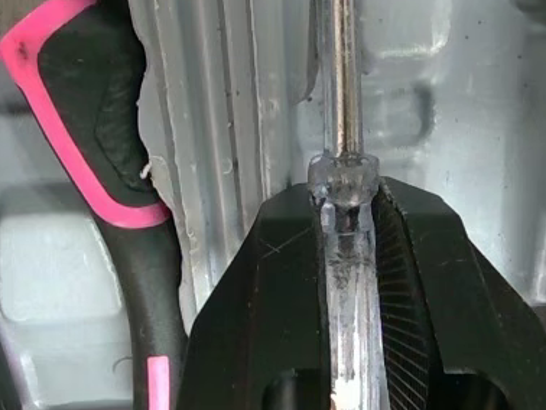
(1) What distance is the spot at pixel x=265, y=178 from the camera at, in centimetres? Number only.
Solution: 10.2
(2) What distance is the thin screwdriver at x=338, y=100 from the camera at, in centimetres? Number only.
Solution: 9.4
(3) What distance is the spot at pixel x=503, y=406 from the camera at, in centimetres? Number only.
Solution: 5.7
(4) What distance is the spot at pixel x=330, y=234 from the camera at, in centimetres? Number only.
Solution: 9.6
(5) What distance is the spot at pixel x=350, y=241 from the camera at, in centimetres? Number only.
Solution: 9.7
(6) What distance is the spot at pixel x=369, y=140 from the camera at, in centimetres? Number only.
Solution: 10.9
